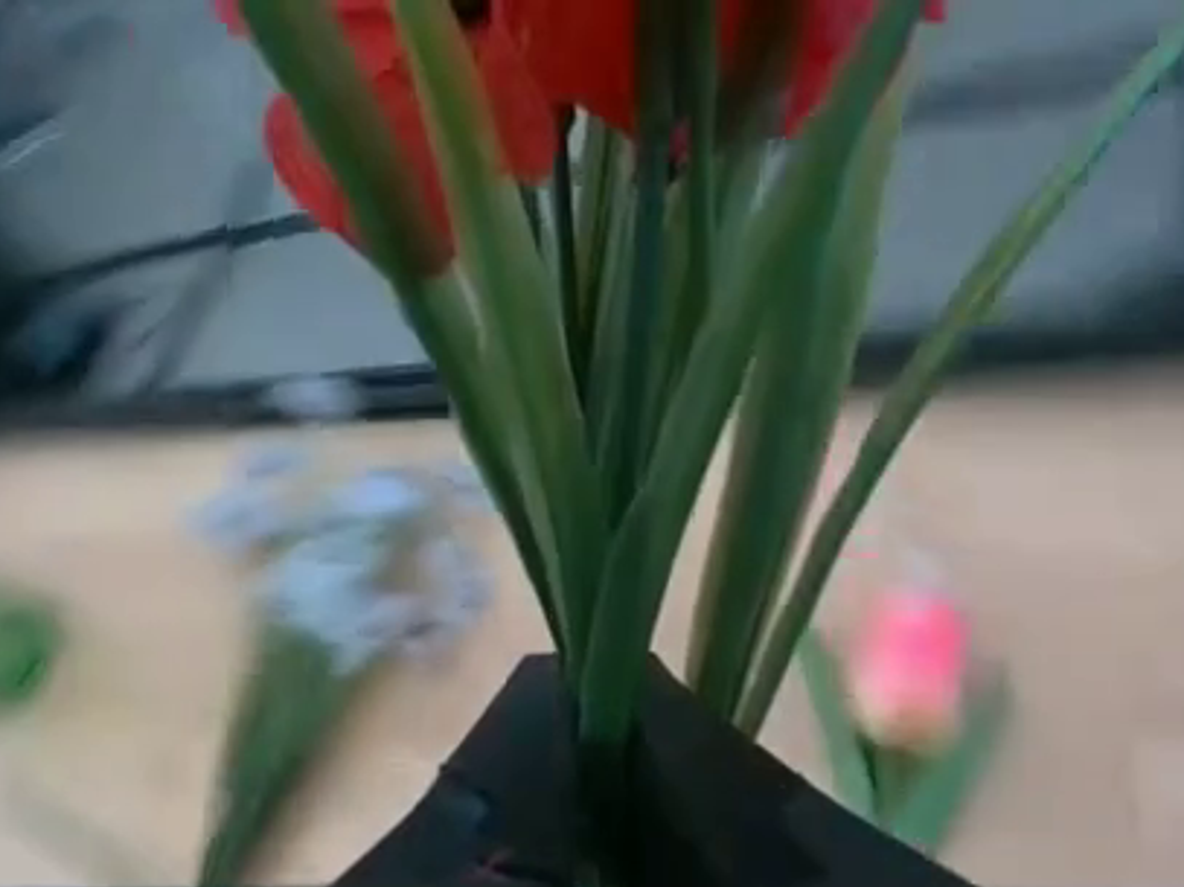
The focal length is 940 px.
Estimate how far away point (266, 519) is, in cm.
47.6
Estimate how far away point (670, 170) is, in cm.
8.8
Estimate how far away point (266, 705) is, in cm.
38.1
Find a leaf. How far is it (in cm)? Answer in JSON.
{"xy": [850, 757], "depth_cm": 29.4}
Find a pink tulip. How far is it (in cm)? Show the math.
Location: (909, 644)
Edge pixels: (850, 670), (964, 670)
Size in the image = 964 - 850 = 114 px
True size ≈ 3.3 cm
Distance from the camera = focal length · true size / size in the image = 940 · 3.3 / 114 = 27.2 cm
